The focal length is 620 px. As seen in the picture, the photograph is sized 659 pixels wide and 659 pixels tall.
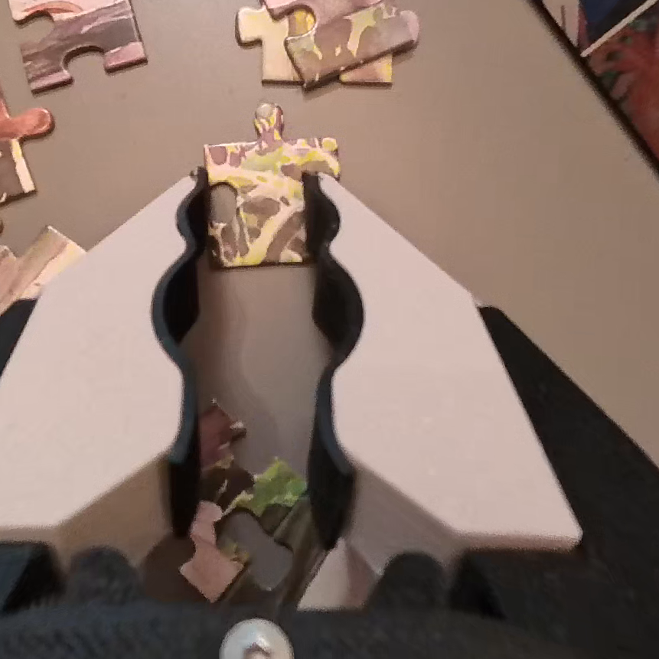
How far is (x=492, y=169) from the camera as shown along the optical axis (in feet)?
0.517

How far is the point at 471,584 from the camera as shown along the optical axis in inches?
2.75

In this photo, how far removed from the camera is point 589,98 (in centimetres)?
16.1

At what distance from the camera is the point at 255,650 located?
57 millimetres

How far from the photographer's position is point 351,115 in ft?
0.505

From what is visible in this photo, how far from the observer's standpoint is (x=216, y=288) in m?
0.149

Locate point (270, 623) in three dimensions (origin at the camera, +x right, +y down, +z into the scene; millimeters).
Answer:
(-6, 24, 57)

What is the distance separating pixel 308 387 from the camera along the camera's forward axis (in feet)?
0.498

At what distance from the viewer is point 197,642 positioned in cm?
5.5

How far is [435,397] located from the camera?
0.082 meters
